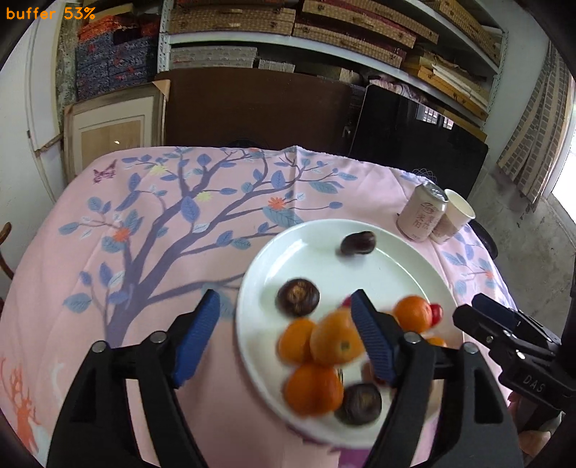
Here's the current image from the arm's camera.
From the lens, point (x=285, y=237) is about 24 centimetres away.
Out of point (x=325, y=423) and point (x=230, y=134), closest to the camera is point (x=325, y=423).
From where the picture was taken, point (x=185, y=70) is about 68 centimetres away.
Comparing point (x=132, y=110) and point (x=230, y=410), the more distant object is point (x=132, y=110).
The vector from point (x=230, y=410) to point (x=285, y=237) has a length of 18 centimetres.
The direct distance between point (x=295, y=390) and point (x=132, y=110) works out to 112 centimetres.
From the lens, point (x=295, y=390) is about 12 centimetres away.
